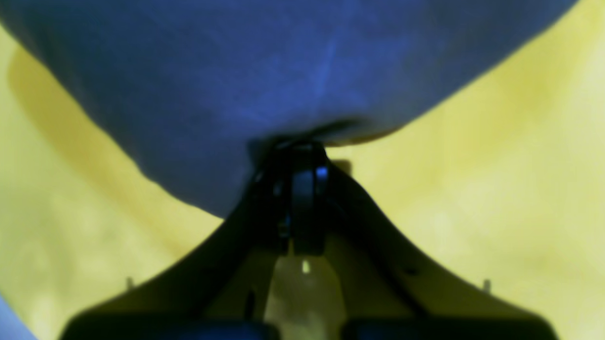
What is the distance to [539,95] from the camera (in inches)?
5.00

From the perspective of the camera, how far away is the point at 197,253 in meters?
0.063

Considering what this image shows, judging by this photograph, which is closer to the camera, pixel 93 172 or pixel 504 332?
pixel 504 332

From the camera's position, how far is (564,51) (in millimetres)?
125

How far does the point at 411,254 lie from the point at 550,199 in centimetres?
12.0

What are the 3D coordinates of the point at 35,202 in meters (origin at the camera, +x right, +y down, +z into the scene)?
(-0.134, 0.016, 0.134)

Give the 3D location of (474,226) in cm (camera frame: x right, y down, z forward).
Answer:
(8.6, 2.8, 13.3)

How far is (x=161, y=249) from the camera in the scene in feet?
0.448

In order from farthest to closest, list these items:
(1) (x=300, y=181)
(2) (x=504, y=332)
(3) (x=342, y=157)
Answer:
(3) (x=342, y=157), (1) (x=300, y=181), (2) (x=504, y=332)

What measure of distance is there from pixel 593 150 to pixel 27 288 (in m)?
0.298

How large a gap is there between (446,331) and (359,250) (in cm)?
3.4

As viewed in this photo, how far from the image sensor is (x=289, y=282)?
0.435 ft

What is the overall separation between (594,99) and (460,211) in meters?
0.084

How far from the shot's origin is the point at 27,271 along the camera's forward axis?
139 millimetres

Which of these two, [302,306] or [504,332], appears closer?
[504,332]

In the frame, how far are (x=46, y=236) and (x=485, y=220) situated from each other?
0.223 metres

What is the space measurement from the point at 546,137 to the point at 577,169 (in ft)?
0.075

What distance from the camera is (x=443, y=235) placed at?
13.3 centimetres

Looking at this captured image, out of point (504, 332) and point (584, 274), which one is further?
point (584, 274)

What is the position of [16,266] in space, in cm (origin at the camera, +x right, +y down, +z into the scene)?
(-15.0, 5.0, 13.9)

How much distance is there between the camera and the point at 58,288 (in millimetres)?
140

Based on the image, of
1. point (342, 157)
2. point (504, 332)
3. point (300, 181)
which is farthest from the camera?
point (342, 157)

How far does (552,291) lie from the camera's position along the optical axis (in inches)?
5.36
